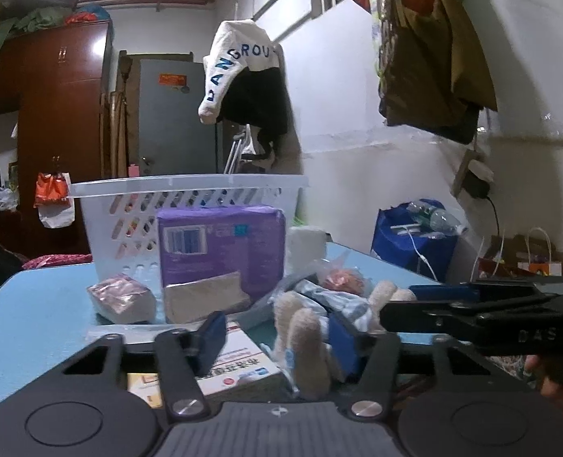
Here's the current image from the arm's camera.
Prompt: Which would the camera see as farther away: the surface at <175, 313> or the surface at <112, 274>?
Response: the surface at <112, 274>

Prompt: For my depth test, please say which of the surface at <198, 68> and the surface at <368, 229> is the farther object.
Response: the surface at <198, 68>

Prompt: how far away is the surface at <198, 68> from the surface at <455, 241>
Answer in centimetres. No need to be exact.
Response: 274cm

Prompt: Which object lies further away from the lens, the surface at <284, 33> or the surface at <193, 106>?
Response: the surface at <193, 106>

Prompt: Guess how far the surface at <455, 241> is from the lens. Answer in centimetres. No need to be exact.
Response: 71cm

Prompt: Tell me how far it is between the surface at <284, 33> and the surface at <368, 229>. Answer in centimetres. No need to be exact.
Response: 119cm

